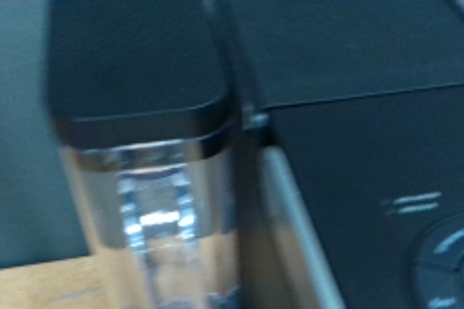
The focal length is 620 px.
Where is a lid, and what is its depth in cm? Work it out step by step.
Pixel: (138, 75)
Opposite edges: (49, 74), (222, 74)
Apparent span = 222 - 49 = 173 px
Real span ≈ 7.4 cm
Distance from the camera = focal length * real span / apparent span = 620 * 7.4 / 173 = 26.5 cm
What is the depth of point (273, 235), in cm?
24.7
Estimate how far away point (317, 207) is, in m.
0.208
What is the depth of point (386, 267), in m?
0.189
